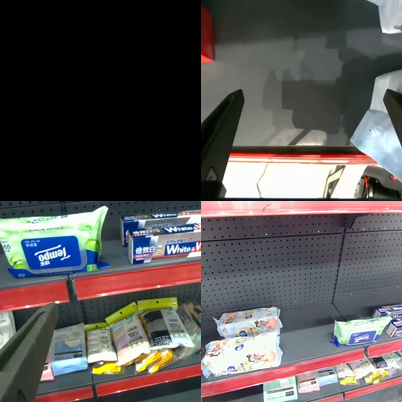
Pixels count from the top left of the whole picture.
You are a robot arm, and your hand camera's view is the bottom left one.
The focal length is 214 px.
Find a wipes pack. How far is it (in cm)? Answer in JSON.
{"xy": [48, 243], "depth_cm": 36.8}
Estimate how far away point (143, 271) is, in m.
0.420
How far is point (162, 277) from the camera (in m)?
0.428
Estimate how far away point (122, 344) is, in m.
0.740
